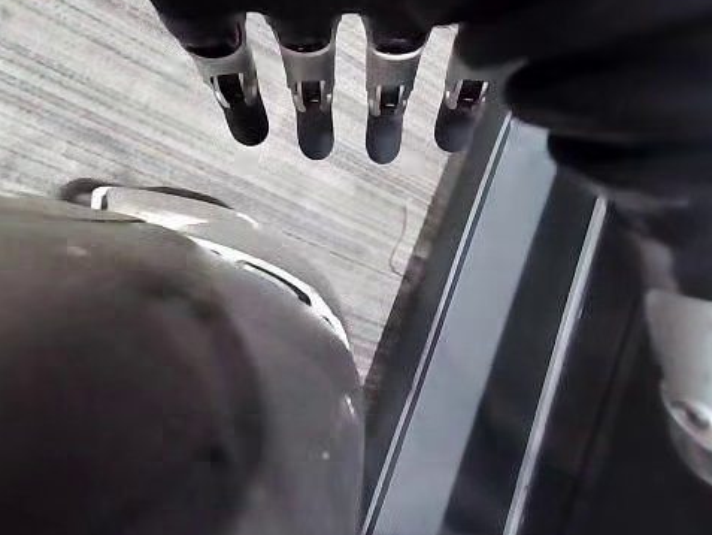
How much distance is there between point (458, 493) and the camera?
57.7cm

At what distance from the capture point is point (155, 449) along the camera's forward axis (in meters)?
0.114

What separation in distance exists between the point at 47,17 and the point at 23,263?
0.548 meters

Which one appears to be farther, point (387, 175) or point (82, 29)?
point (387, 175)

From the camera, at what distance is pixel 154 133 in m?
0.566

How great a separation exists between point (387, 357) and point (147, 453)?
1.894 ft

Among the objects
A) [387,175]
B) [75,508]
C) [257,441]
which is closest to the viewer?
[75,508]

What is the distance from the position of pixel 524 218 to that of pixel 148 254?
55.0 centimetres

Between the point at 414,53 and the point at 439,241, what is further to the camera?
the point at 439,241

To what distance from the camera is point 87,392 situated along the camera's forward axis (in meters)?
0.110

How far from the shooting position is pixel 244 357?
0.154m

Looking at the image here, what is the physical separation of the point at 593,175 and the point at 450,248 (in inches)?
20.18

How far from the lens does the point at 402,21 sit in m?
0.088

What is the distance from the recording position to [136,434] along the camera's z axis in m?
0.113

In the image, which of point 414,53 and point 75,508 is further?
point 414,53

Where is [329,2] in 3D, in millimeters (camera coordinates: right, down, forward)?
(-5, -46, 79)

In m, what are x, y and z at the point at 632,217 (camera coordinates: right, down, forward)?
(0.047, -0.009, 0.076)

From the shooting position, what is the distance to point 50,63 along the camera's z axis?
522mm

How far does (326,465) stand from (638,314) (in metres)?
0.663

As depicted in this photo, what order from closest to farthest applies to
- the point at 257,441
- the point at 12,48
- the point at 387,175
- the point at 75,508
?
1. the point at 75,508
2. the point at 257,441
3. the point at 12,48
4. the point at 387,175

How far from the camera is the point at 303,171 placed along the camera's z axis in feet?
2.108

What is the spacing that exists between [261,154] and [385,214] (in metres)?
0.203

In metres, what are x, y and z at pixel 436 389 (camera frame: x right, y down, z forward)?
(0.102, 0.152, 0.569)
